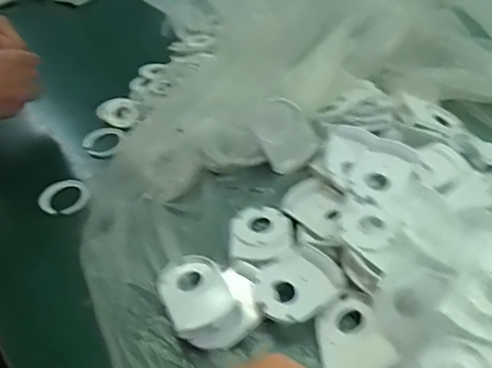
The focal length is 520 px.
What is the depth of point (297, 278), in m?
0.449
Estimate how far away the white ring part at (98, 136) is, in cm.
64.2
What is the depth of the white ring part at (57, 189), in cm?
57.2
